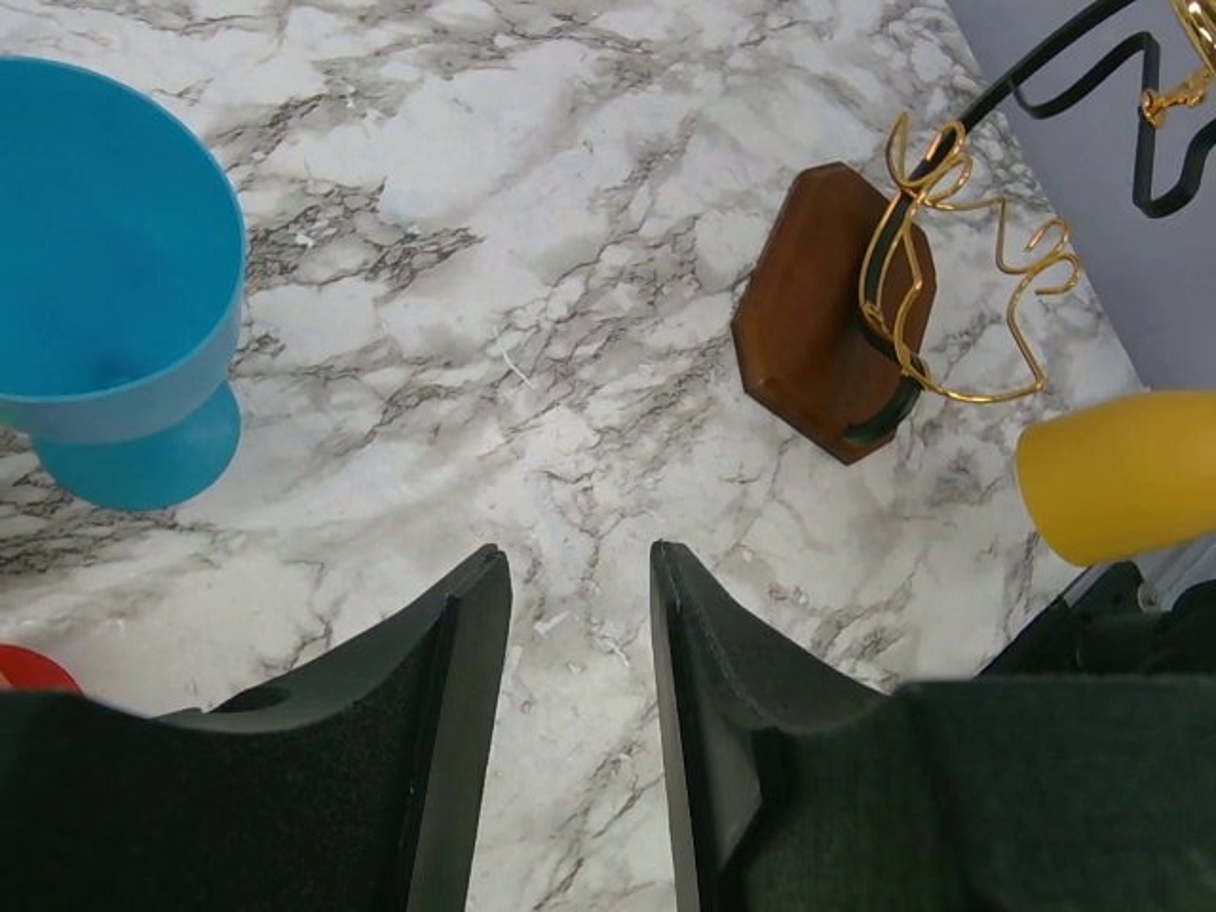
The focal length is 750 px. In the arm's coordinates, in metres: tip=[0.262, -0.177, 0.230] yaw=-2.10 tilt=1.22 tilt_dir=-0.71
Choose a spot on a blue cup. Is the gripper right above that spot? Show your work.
Blue cup: at (120, 213)
Going straight down, the gripper lands at: (388, 638)
Gap right in the image ≈ -0.109 m
Gap up in the image ≈ 0.113 m
Image right, in the arm's axes = (cos(yaw), sin(yaw)) = (cos(-2.10), sin(-2.10)) = (-0.505, -0.863)
Image up, in the arm's axes = (-sin(yaw), cos(yaw)) = (0.863, -0.505)
Move = gap right * image right + gap up * image up = -0.109 * (-0.505, -0.863) + 0.113 * (0.863, -0.505) = (0.153, 0.037) m
New position = tip + move = (0.262, -0.177) + (0.153, 0.037) = (0.415, -0.140) m
Length of the move = sqrt(0.153^2 + 0.037^2) = 0.157 m
Lined up (within 0.02 m)? 0.157 >= 0.02, so no
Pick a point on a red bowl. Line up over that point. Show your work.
Red bowl: at (27, 669)
Going straight down, the gripper lands at: (388, 638)
Gap right in the image ≈ -0.130 m
Gap up in the image ≈ -0.015 m
Image right, in the arm's axes = (cos(yaw), sin(yaw)) = (cos(-2.10), sin(-2.10)) = (-0.505, -0.863)
Image up, in the arm's axes = (-sin(yaw), cos(yaw)) = (0.863, -0.505)
Move = gap right * image right + gap up * image up = -0.130 * (-0.505, -0.863) + (-0.015) * (0.863, -0.505) = (0.053, 0.120) m
New position = tip + move = (0.262, -0.177) + (0.053, 0.120) = (0.315, -0.057) m
Length of the move = sqrt(0.053^2 + 0.120^2) = 0.131 m
Lined up already (within 0.02 m)? 0.131 >= 0.02, so no
